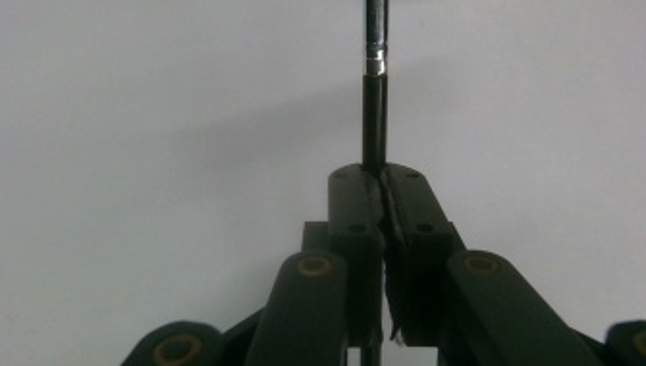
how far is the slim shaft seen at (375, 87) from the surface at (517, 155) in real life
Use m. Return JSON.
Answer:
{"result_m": 0.108}
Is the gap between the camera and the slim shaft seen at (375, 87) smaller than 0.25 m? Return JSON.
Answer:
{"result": true}
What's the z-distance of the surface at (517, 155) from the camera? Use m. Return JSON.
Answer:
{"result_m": 0.183}
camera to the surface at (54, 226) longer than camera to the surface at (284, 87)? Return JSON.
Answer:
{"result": false}
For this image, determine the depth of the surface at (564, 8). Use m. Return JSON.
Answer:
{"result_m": 0.204}
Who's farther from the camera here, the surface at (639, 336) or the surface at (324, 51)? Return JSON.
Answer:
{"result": "surface at (324, 51)"}
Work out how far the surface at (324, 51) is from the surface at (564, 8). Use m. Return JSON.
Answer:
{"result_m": 0.127}
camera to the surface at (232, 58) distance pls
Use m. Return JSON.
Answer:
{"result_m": 0.169}
